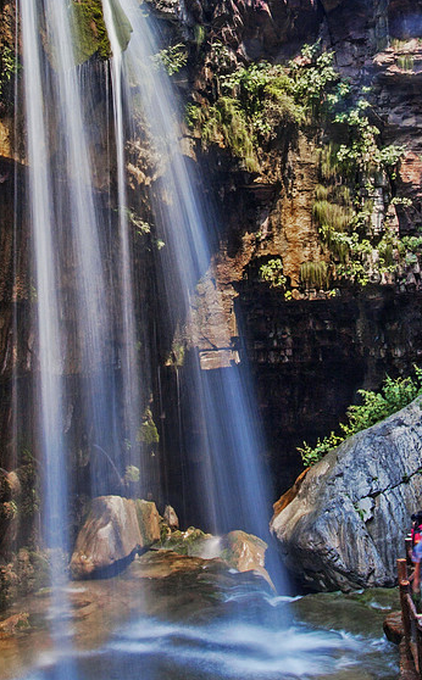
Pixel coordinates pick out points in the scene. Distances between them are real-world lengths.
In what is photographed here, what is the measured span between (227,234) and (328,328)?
3137 mm

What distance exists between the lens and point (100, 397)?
13732mm

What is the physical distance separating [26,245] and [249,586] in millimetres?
6977

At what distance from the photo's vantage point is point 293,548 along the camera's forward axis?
40.6 feet

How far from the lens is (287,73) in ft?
47.2

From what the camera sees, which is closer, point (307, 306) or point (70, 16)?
point (70, 16)

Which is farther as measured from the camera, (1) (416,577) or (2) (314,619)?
(2) (314,619)

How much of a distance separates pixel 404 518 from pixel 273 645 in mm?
3023

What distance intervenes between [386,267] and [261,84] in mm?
4754

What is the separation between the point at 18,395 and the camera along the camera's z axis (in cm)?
1199

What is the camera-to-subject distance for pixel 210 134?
13.9 metres

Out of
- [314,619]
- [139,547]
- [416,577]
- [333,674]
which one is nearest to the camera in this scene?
[416,577]

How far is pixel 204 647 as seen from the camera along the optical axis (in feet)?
33.6

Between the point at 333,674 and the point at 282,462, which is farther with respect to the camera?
the point at 282,462

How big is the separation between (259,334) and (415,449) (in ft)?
15.6

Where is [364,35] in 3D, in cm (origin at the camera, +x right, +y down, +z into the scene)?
(342, -680, 1432)

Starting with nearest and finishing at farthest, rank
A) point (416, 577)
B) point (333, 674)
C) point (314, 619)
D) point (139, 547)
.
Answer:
point (416, 577) < point (333, 674) < point (314, 619) < point (139, 547)

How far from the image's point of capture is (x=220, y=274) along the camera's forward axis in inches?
590

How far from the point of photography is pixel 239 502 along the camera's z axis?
54.2 ft

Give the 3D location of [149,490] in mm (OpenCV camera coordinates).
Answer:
(-1278, 3082, 15228)

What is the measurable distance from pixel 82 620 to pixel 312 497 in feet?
14.0

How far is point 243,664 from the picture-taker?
952 centimetres

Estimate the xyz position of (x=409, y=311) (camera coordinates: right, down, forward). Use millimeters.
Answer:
(4421, -677, 15141)
